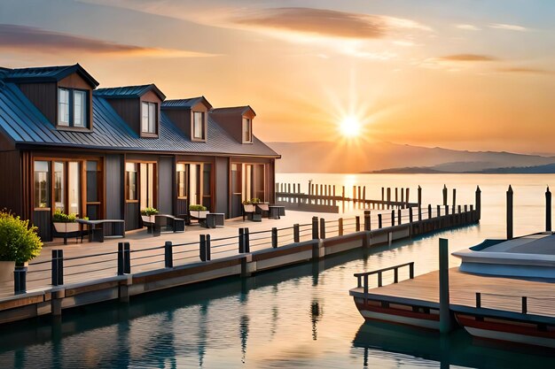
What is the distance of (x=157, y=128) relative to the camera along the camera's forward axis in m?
34.8

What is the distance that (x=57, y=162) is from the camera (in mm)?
28094

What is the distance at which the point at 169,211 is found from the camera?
114 feet

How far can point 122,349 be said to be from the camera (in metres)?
17.9

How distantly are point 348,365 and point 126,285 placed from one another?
7.27m

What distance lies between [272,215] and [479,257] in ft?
67.1

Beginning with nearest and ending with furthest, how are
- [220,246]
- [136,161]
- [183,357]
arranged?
[183,357], [220,246], [136,161]

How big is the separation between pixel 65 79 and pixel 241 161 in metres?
13.3

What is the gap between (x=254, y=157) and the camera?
41.2 m

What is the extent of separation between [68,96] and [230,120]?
1373 centimetres

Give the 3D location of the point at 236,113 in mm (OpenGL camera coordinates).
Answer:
(-2235, 3845, -42156)

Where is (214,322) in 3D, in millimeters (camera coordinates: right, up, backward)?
(-1679, -3715, -20891)

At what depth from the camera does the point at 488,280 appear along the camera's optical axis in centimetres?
2066

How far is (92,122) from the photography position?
1216 inches

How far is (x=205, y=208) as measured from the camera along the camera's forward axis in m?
36.1

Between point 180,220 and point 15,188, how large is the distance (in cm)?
827

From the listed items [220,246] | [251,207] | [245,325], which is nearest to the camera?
[245,325]

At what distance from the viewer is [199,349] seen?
18.0 m

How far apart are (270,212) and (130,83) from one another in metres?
14.7

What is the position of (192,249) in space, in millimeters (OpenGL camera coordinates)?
(-2997, -2291, -27531)

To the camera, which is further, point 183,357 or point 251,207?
point 251,207

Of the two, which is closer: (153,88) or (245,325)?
(245,325)

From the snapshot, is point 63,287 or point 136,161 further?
point 136,161
